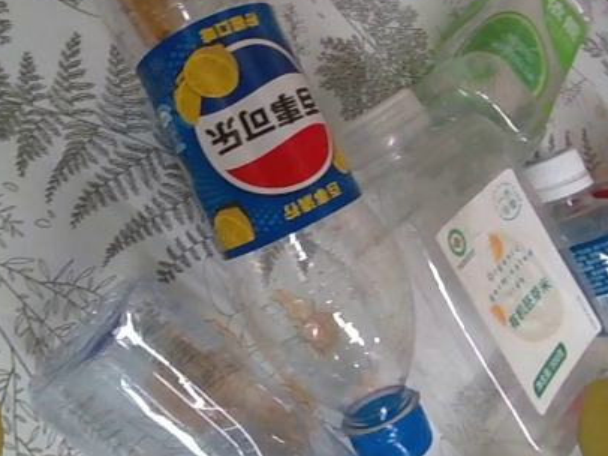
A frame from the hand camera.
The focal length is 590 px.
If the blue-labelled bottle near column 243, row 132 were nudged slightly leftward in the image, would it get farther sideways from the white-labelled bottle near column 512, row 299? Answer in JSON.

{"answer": "yes"}

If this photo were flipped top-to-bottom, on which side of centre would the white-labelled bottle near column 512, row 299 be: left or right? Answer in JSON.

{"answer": "right"}

